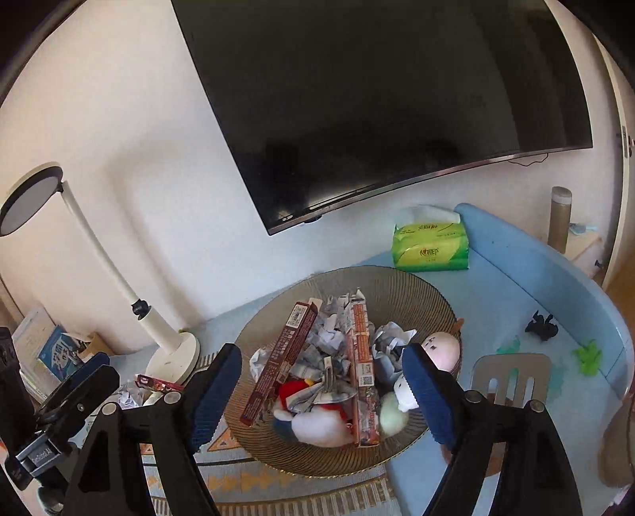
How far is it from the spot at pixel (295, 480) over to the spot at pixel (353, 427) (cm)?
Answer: Roughly 10.4 cm
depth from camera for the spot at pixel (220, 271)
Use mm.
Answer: Roughly 453 mm
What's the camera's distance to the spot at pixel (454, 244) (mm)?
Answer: Roughly 348 mm
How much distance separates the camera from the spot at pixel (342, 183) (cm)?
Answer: Roughly 30.1 cm
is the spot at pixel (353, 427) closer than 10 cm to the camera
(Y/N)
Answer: N
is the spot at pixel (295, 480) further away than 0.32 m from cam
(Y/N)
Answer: N
